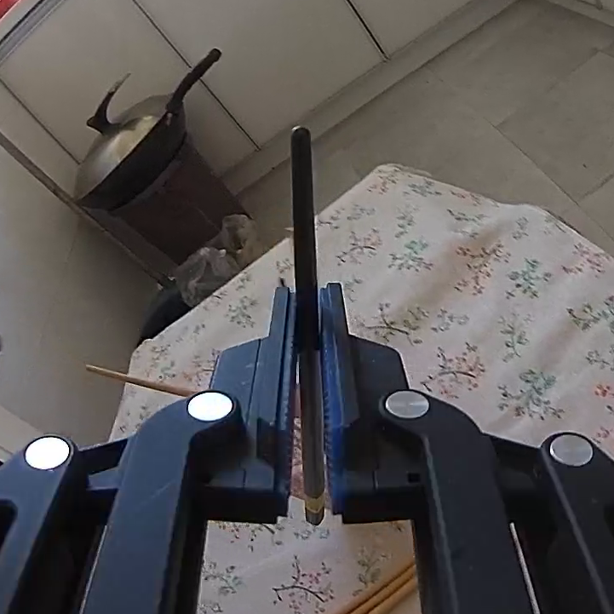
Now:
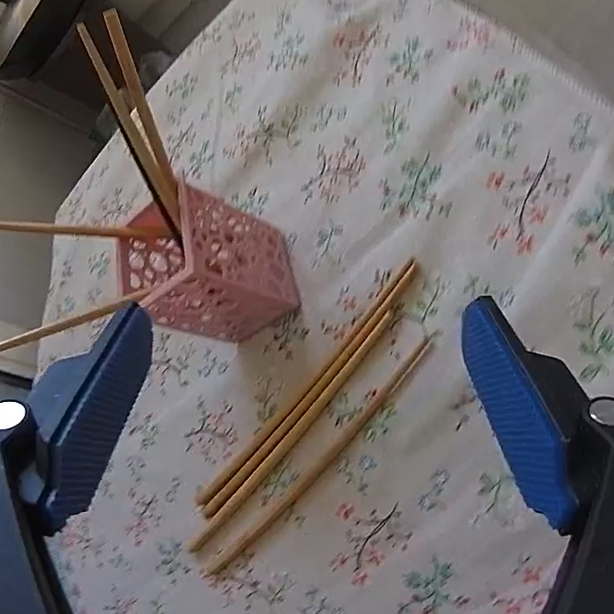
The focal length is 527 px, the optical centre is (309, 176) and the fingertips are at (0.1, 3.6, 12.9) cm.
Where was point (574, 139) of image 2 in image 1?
out of view
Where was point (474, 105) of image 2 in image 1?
[587, 324]
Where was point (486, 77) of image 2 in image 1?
[598, 301]
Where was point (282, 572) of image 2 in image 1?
out of view
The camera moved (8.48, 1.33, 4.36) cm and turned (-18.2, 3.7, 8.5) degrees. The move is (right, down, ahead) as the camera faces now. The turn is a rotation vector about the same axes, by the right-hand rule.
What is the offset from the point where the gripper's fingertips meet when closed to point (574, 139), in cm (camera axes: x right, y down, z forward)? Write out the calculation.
Match in image 1: out of view, so can't triangulate
Estimated depth: about 27.7 cm
Right of the camera: about 15.4 cm
Down from the camera: about -2.1 cm
From the fingertips = (right, down, depth) - fingertips = (15.4, -2.1, 27.7) - (0.1, 3.6, 12.9) = (15.3, -5.7, 14.8) cm
Between the fingers? no
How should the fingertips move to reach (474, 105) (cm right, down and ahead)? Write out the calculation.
Match in image 1: (587, 324)
Lens distortion: too large to triangulate
Estimated depth: about 33.1 cm
Right of the camera: about 10.9 cm
Down from the camera: about -4.6 cm
From the fingertips = (right, down, depth) - fingertips = (10.9, -4.6, 33.1) - (0.1, 3.6, 12.9) = (10.8, -8.2, 20.2) cm
Between the fingers? no
